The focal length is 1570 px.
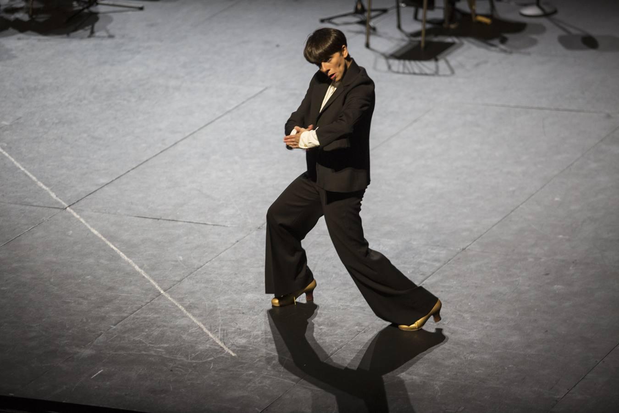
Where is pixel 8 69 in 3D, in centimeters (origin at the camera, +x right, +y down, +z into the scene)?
(-347, -158, 1814)

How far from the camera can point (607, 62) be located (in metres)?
16.9

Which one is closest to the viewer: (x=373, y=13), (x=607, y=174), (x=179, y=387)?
(x=179, y=387)

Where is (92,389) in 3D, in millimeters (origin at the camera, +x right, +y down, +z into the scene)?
(-1157, 978, 8391)

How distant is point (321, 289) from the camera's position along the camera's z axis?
10.1m

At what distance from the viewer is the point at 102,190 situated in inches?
507

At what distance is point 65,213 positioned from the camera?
12.2m

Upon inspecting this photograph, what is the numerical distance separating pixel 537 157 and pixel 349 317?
4254mm

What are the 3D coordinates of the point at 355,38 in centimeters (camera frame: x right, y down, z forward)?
(57, -207, 1941)

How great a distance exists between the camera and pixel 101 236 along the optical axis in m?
11.5

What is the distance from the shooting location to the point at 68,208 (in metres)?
12.4

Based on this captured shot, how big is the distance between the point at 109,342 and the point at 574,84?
8058 mm

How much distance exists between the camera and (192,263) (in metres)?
10.8

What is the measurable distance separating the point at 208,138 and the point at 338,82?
6391 millimetres

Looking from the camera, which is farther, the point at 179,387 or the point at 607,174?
the point at 607,174

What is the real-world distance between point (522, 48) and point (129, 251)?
26.7ft

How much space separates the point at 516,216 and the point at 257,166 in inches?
109

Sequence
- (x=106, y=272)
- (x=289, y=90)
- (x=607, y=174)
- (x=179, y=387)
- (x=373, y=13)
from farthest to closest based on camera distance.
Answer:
(x=373, y=13), (x=289, y=90), (x=607, y=174), (x=106, y=272), (x=179, y=387)

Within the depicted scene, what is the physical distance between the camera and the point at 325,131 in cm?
811

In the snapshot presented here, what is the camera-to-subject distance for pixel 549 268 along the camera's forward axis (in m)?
10.3

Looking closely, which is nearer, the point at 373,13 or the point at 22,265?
the point at 22,265

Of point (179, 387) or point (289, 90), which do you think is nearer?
point (179, 387)

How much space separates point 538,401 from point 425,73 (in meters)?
9.48
